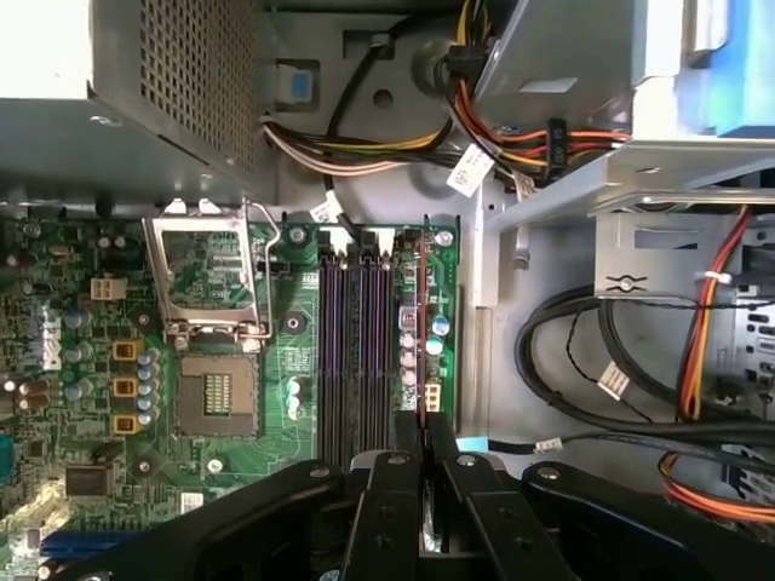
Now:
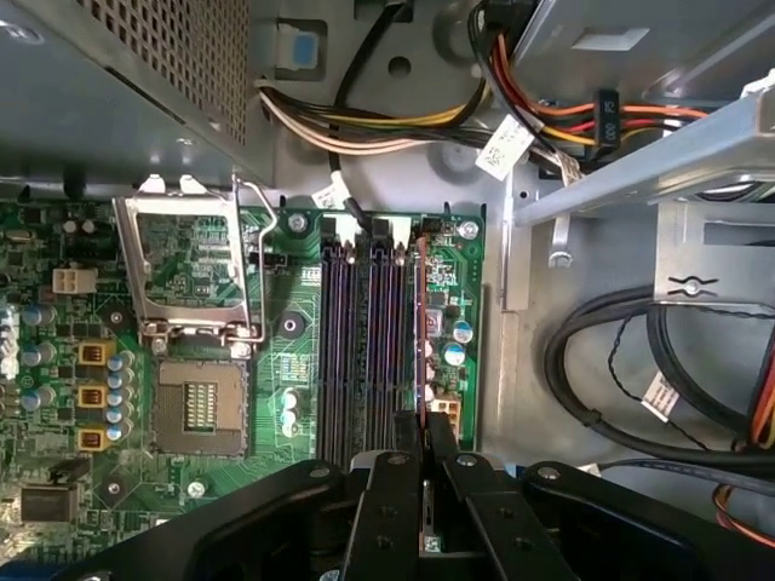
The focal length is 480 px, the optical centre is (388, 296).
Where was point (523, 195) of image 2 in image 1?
[491, 207]
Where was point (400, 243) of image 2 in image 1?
[385, 251]
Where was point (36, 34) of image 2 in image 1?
[118, 121]
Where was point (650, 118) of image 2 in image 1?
[594, 141]
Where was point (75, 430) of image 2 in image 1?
[110, 416]
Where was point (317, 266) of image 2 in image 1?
[315, 272]
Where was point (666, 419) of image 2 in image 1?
[619, 398]
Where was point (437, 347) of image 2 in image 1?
[419, 339]
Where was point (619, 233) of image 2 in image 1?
[576, 237]
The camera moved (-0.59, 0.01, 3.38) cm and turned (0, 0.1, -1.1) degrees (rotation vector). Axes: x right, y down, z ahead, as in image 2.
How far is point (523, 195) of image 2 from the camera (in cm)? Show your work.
In image 1: (491, 207)
Lens distortion: small
Corrected for the turn = (491, 207) rotated by (0, -0.1, 1.1) degrees = (492, 209)
Parallax in x = 492 - 523 = -31 px
Pixels from centre = 492 - 388 = 104 px
Depth = (focal length * move right - pixels from centre * move ahead) / parallax = (480 * (-0.59) - 104 * 3.38) / (-31) = (-283.2 - 351.52) / (-31) = -634.72 / (-31) = 20.5 cm
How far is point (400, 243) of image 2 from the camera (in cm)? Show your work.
In image 1: (385, 251)
Lens distortion: small
Corrected for the turn = (385, 251) rotated by (0, -0.1, 1.1) degrees = (385, 251)
Parallax in x = 385 - 400 = -15 px
Pixels from centre = 385 - 388 = -3 px
Depth = (focal length * move right - pixels from centre * move ahead) / parallax = (480 * (-0.59) - (-3) * 3.38) / (-15) = (-283.2 - (-10.14)) / (-15) = -273.06 / (-15) = 18.2 cm
